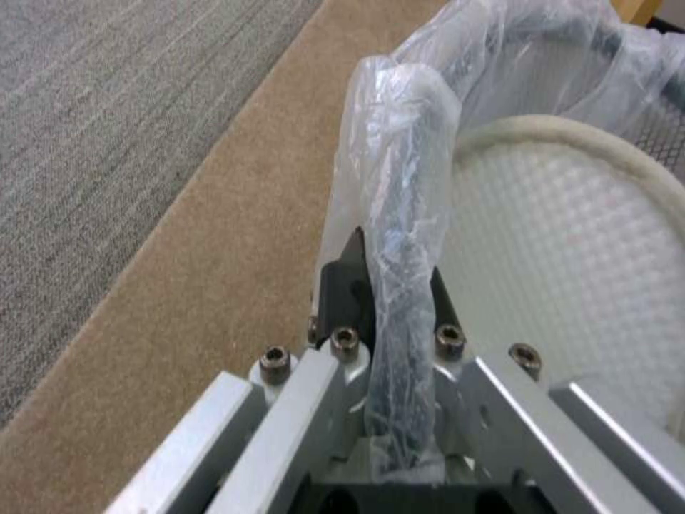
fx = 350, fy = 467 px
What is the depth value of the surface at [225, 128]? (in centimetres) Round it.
54 cm

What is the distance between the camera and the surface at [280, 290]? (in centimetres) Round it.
43 cm

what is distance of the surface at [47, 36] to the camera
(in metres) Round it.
0.57 m

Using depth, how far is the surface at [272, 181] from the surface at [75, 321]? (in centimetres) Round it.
27 cm

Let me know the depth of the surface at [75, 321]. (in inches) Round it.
15 in

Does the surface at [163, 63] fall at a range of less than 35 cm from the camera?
nope

